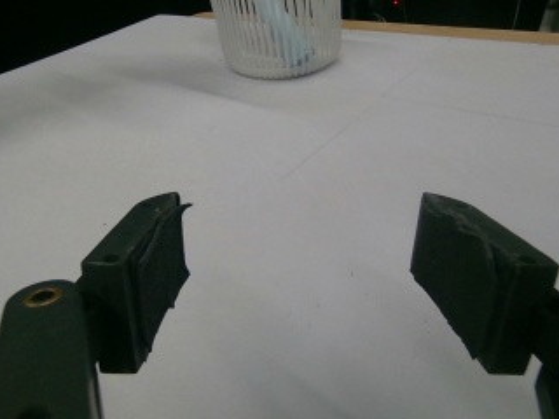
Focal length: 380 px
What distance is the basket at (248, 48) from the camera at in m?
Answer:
0.351
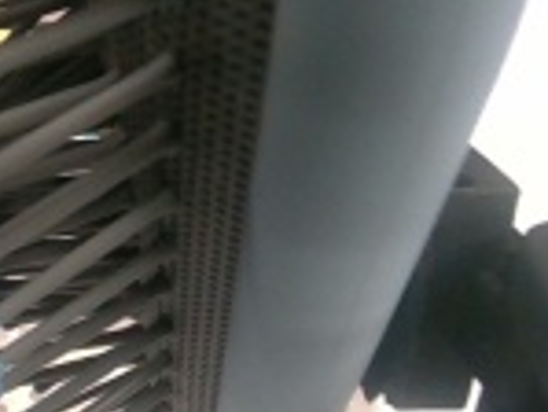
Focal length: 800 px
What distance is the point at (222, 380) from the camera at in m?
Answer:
0.086
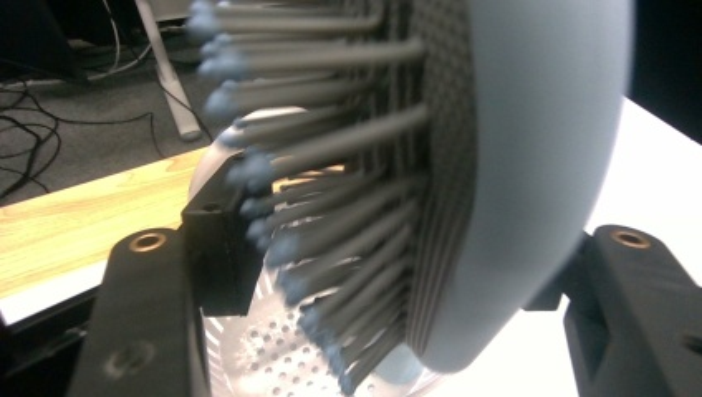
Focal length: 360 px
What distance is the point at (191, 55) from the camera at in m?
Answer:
1.548
